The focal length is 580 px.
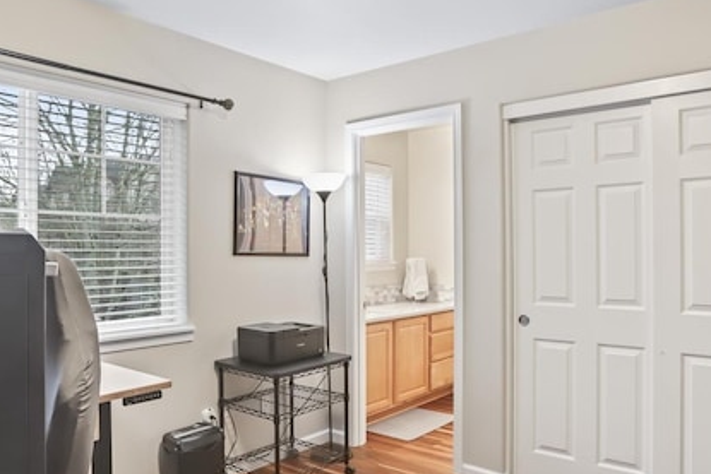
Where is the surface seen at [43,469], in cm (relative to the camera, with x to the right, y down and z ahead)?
(-38, 28, 68)

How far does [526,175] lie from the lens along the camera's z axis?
330cm

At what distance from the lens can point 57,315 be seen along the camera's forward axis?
3.30 ft

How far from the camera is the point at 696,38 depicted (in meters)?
2.78

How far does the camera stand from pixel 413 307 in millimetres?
5117

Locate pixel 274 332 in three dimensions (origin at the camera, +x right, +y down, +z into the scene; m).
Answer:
(-0.46, 0.54, 3.23)

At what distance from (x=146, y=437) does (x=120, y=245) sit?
101 centimetres

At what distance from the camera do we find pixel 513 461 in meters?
3.31

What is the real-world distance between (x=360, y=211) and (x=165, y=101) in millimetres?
1534

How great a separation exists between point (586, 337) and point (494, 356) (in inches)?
19.8

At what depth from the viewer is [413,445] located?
13.1 ft

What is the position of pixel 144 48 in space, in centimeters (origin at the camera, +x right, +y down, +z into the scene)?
(-111, -99, 297)

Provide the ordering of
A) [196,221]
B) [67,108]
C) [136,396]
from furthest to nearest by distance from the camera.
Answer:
[196,221], [67,108], [136,396]

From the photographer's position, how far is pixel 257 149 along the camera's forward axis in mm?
3601

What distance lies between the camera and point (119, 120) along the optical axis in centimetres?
294

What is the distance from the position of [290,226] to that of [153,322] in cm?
113

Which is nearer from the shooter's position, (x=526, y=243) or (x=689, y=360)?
(x=689, y=360)

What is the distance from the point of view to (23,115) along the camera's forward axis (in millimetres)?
2546

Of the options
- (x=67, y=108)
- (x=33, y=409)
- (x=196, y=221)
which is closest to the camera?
(x=33, y=409)

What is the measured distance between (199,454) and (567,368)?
201 cm

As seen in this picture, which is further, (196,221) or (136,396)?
(196,221)

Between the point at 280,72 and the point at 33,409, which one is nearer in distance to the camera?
the point at 33,409

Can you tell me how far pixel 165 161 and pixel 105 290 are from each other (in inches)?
30.7
